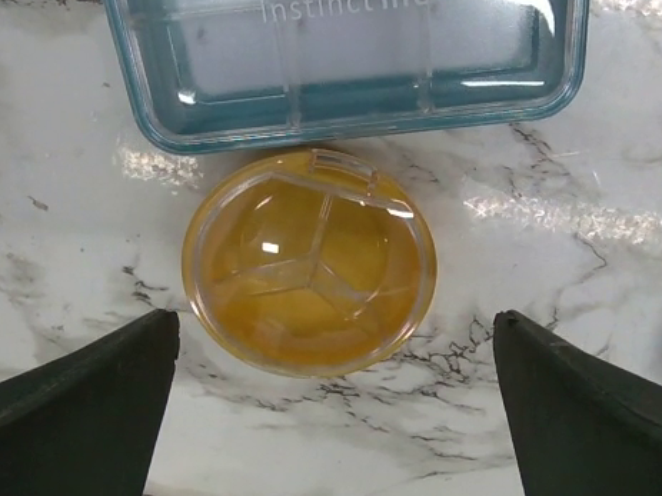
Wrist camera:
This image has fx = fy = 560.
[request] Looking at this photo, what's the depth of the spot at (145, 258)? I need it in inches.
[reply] Maybe 7.3 inches.
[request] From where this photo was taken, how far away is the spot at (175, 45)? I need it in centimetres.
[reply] About 14.7 centimetres from the camera.
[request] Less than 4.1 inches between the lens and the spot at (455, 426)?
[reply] Nope.
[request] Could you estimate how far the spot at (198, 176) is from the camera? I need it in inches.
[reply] I'd say 6.8 inches.
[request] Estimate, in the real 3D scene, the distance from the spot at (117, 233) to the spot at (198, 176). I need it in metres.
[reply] Estimated: 0.033 metres.
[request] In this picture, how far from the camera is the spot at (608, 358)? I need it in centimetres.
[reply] Maybe 20.1 centimetres.
